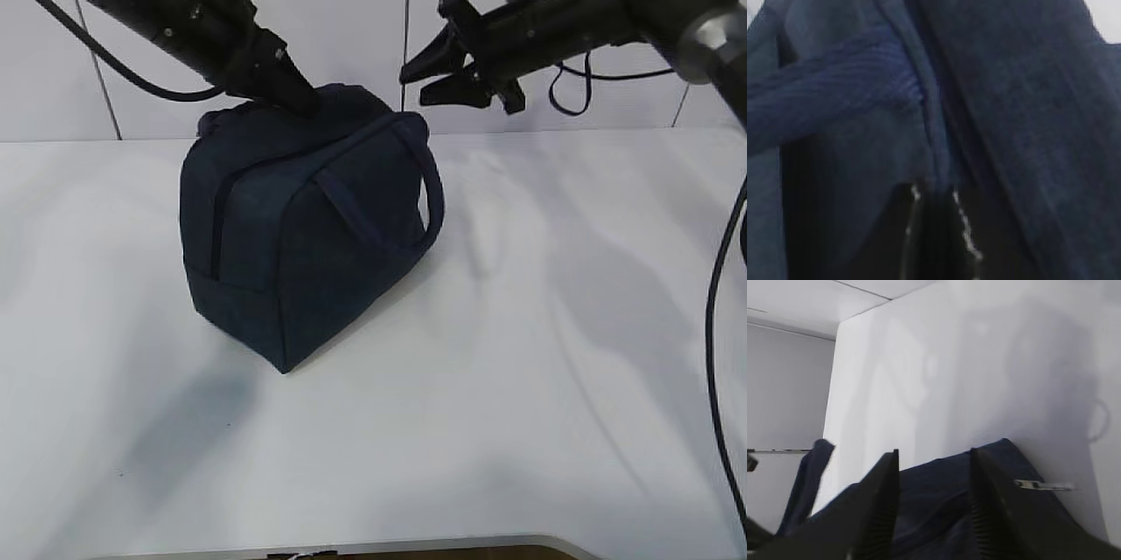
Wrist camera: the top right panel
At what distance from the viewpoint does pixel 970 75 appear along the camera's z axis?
147 millimetres

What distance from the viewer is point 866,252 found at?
9.7 cm

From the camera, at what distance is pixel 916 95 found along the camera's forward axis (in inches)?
5.27

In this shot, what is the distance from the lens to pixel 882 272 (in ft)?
0.301

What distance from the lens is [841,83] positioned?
132mm

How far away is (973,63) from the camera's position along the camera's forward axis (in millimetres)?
148

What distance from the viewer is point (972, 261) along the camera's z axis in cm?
9.8
